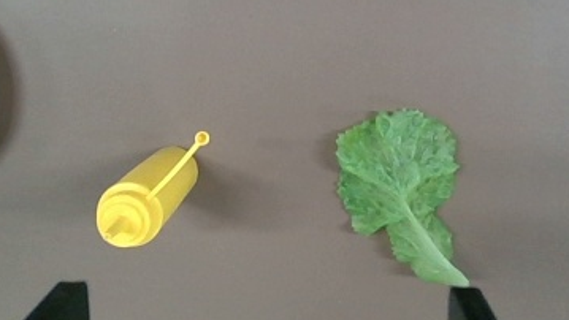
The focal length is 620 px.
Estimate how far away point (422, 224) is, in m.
0.561
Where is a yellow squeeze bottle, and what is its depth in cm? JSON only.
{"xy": [137, 208], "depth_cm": 42.6}
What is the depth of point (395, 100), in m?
0.570
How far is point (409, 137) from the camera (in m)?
0.562
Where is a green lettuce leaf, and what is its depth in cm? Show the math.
Location: (397, 157)
Edges: (392, 112), (405, 264)
Apparent size = sqrt((405 - 392)**2 + (264 - 112)**2) = 153 px
Actual size ~ 13.9 cm
Depth = focal length * actual size / apparent size = 620 * 13.9 / 153 = 56.3 cm
